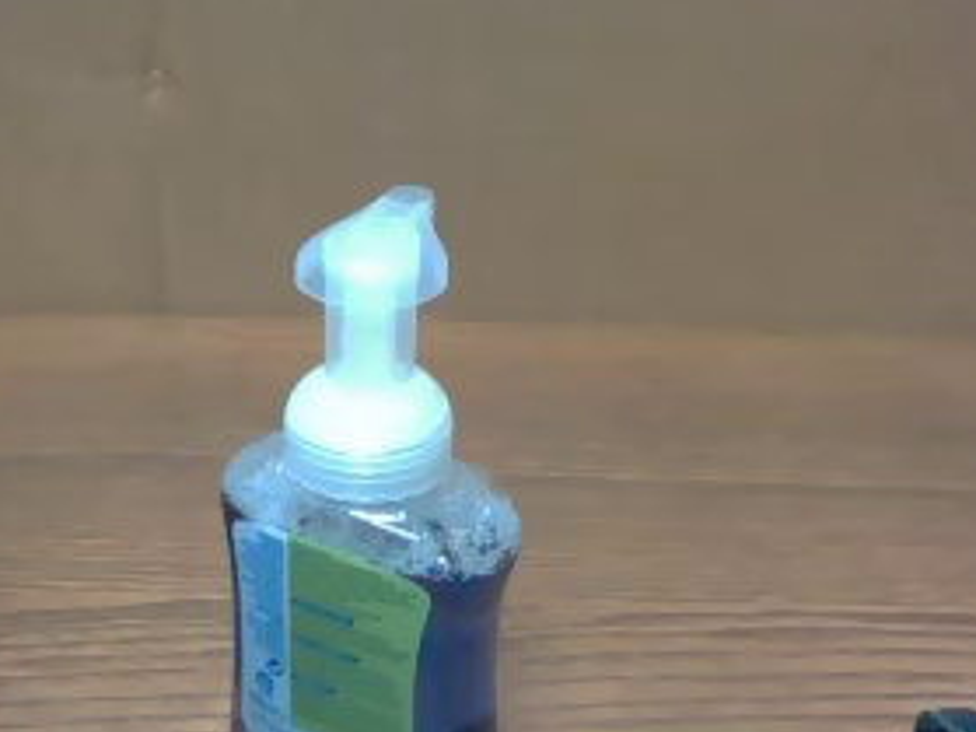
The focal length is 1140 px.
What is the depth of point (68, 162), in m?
0.603
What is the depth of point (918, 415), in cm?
53.9
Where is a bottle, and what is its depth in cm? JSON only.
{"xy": [372, 527], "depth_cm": 27.6}
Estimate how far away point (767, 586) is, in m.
0.417
